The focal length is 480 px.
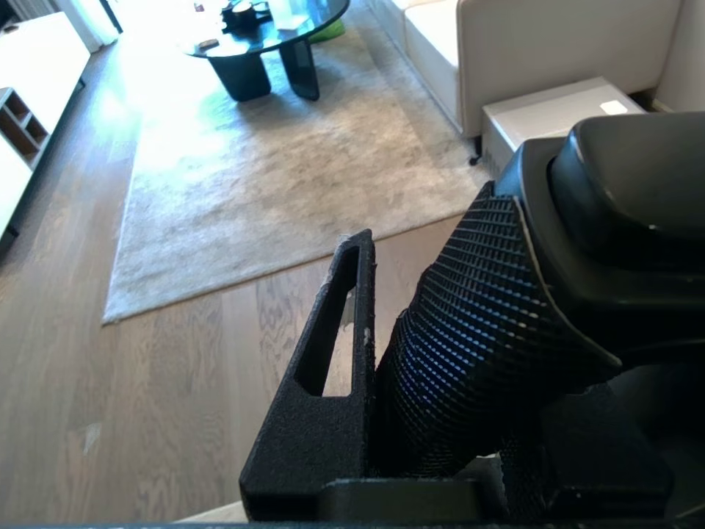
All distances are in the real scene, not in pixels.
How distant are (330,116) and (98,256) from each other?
1321mm

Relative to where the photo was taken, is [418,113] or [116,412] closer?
[116,412]

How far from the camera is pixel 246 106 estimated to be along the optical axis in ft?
9.314

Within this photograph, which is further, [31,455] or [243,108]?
[243,108]

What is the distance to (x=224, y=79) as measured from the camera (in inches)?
108.63

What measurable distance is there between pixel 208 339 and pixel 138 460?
1.439ft

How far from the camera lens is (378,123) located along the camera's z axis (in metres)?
2.409

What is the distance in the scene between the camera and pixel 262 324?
170.2 cm

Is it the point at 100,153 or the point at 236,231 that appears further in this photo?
the point at 100,153

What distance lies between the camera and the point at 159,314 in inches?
72.53

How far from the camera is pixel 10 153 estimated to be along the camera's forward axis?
92.23 inches

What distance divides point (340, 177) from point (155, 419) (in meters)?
1.240

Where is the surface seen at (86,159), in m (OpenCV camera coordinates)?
(-1.525, -0.602, 2.810)

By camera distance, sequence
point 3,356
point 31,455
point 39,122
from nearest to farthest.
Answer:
1. point 31,455
2. point 3,356
3. point 39,122

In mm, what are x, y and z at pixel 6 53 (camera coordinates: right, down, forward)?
(-1990, -1220, 2854)

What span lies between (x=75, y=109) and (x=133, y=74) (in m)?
0.493

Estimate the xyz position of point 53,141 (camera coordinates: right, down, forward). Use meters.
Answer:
(-1.859, -0.767, 3.057)

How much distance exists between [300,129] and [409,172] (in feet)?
2.480

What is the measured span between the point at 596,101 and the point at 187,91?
2.526 meters

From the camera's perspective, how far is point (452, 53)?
1.763 meters

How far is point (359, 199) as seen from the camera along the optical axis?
80.39 inches

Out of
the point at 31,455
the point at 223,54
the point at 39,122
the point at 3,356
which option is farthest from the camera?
the point at 39,122

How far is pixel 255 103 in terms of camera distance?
2.846 metres
